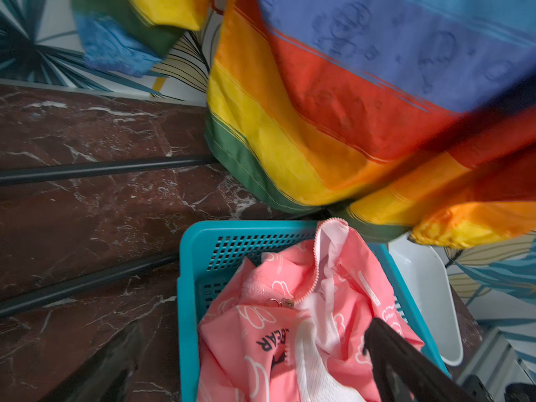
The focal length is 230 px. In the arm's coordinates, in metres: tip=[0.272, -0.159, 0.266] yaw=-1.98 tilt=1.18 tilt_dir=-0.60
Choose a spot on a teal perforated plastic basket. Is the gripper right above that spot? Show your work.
Teal perforated plastic basket: at (216, 243)
Going straight down, the gripper lands at: (183, 360)
Offset right in the picture ≈ 0.024 m
Offset up in the picture ≈ 0.124 m
Picture right, in the arm's axes = (cos(yaw), sin(yaw)) = (cos(-1.98), sin(-1.98)) = (-0.398, -0.917)
Picture up, in the arm's axes = (-sin(yaw), cos(yaw)) = (0.917, -0.398)
Move = offset right × picture right + offset up × picture up = 0.024 × (-0.398, -0.917) + 0.124 × (0.917, -0.398) = (0.104, -0.071) m
Target = tip + move = (0.272, -0.159) + (0.104, -0.071) = (0.376, -0.230) m
Length of the move = √(0.104² + (-0.071)²) = 0.126 m
Lined up (within 0.02 m)? 0.126 ≥ 0.02, so no
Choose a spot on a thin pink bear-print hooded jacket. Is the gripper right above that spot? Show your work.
Thin pink bear-print hooded jacket: at (286, 321)
Going straight down, the gripper lands at: (183, 360)
Offset right in the picture ≈ 0.085 m
Offset up in the picture ≈ 0.029 m
Picture right, in the arm's axes = (cos(yaw), sin(yaw)) = (cos(-1.98), sin(-1.98)) = (-0.398, -0.917)
Picture up, in the arm's axes = (-sin(yaw), cos(yaw)) = (0.917, -0.398)
Move = offset right × picture right + offset up × picture up = 0.085 × (-0.398, -0.917) + 0.029 × (0.917, -0.398) = (-0.007, -0.089) m
Target = tip + move = (0.272, -0.159) + (-0.007, -0.089) = (0.265, -0.248) m
Length of the move = √((-0.007)² + (-0.089)²) = 0.089 m
Lined up (within 0.02 m)? 0.089 ≥ 0.02, so no
